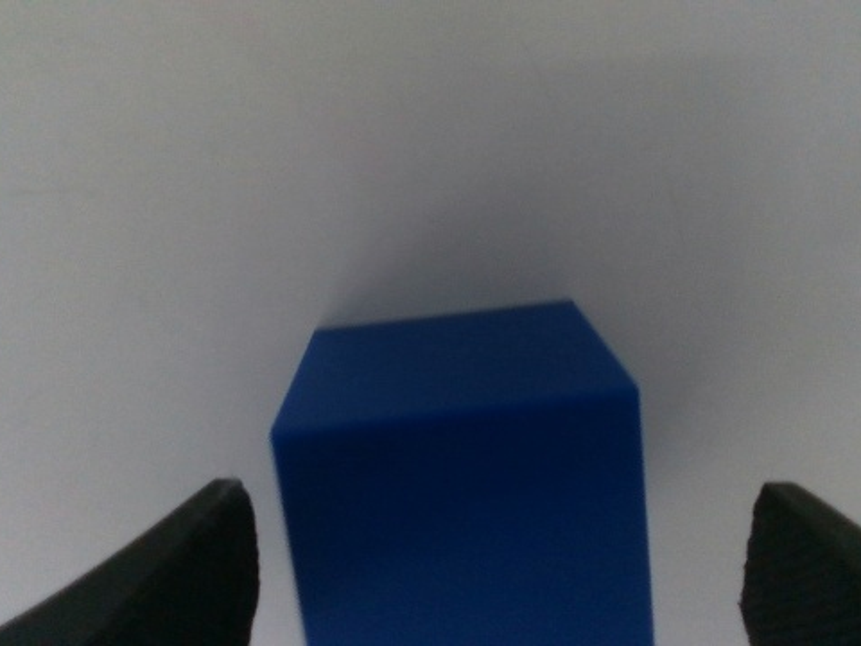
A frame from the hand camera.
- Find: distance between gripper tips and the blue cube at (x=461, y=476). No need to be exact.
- about 1 centimetre
